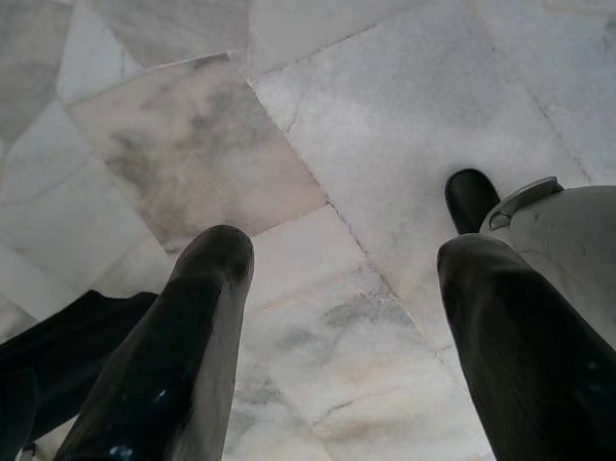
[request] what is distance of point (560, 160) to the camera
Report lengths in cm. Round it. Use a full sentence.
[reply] In this image, the depth of point (560, 160) is roughly 56 centimeters.
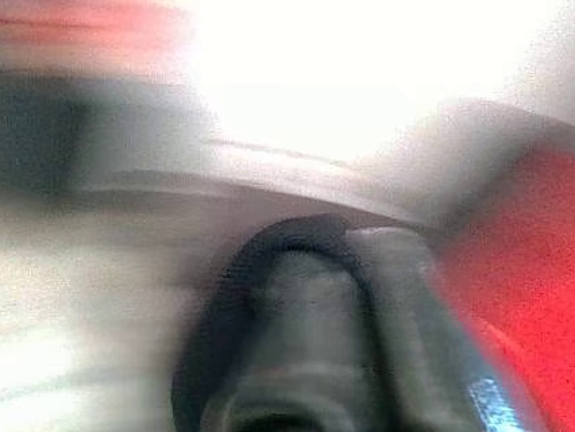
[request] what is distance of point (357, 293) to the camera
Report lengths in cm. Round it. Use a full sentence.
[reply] In this image, the depth of point (357, 293) is roughly 8 centimeters.
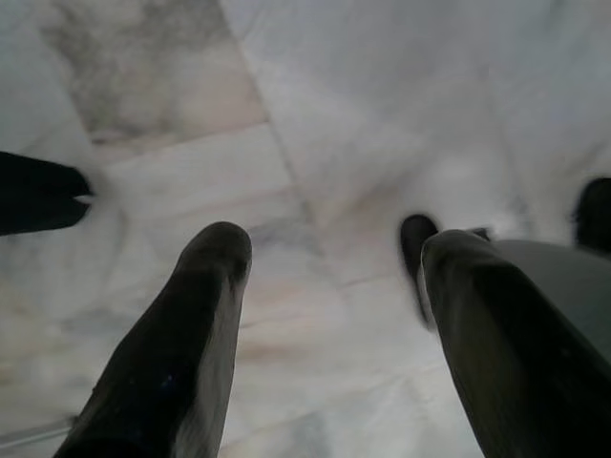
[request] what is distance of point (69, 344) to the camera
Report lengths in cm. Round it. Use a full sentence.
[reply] In this image, the depth of point (69, 344) is roughly 79 centimeters.
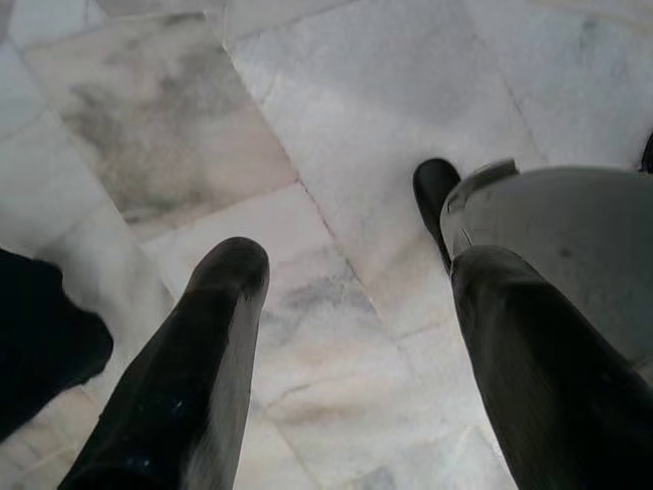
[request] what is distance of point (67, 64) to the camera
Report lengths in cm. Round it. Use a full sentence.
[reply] In this image, the depth of point (67, 64) is roughly 62 centimeters.
